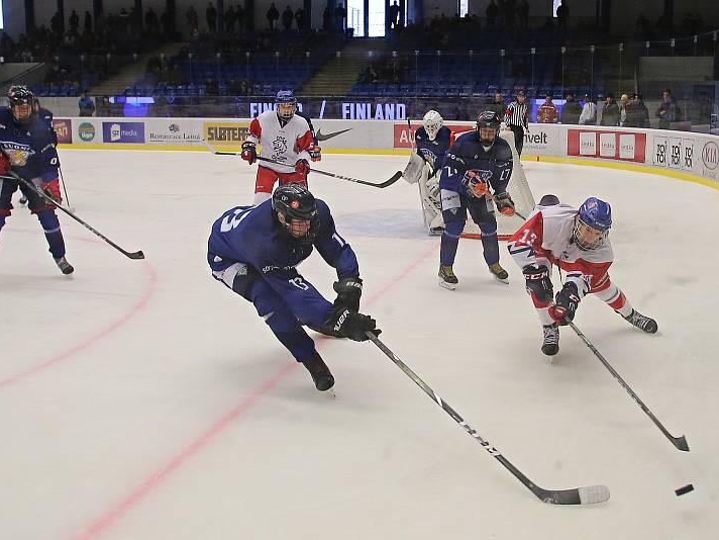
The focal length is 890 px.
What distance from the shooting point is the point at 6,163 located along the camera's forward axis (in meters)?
6.04

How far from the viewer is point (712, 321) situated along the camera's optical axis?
17.5ft

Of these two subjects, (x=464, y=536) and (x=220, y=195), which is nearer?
(x=464, y=536)

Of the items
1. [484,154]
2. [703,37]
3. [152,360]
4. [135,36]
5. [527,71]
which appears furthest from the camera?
[135,36]

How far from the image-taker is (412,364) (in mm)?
4565

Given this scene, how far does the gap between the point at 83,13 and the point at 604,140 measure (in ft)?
63.8

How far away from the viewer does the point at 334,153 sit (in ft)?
55.6

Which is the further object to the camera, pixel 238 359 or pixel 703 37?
pixel 703 37

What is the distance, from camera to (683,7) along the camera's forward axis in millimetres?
21666

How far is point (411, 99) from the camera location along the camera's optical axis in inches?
668

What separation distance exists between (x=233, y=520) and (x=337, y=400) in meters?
1.16

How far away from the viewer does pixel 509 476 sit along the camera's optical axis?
3261 mm

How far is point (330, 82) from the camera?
19886 mm

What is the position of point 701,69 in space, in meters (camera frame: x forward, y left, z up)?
(13.22, -5.07, 2.97)

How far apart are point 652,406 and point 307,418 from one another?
1534 mm

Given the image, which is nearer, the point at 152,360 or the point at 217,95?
the point at 152,360

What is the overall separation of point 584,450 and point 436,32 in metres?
20.1

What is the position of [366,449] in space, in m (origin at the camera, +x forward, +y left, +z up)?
(3.52, -0.03, -0.71)

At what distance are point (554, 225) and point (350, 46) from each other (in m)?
19.6

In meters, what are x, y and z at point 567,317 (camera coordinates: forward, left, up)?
(4.22, -0.98, -0.22)

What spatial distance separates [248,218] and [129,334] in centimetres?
159

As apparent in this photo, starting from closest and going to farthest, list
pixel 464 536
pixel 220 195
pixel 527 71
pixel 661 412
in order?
pixel 464 536 → pixel 661 412 → pixel 220 195 → pixel 527 71

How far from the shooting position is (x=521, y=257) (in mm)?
4351
